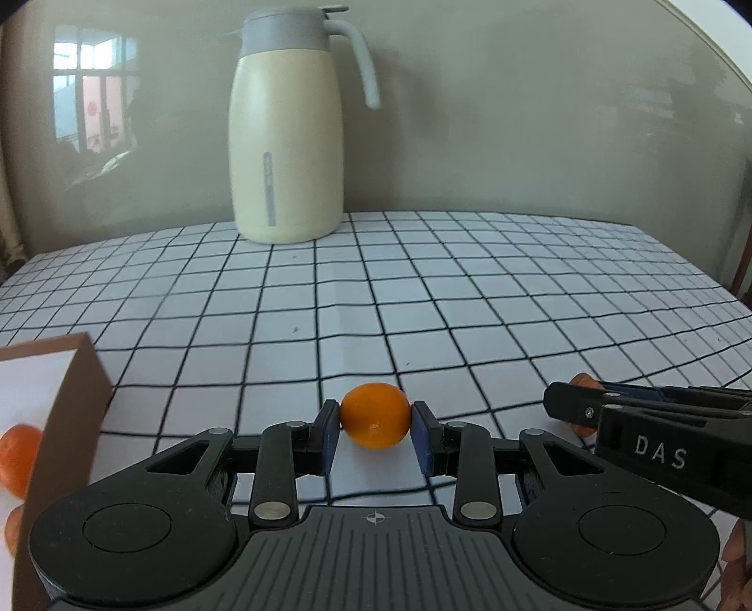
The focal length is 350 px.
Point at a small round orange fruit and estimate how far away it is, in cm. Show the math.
Location: (375, 422)
Edges: (375, 382), (375, 449)
Size in pixels = 449 − 382 = 67 px
True size ≈ 2.8 cm
Distance = focal length × true size / size in pixels = 350 × 2.8 / 67 = 14.6 cm
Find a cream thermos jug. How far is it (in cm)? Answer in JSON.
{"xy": [287, 127], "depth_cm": 30.0}
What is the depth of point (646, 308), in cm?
28.9
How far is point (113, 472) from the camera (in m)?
0.14
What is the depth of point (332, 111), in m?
0.32
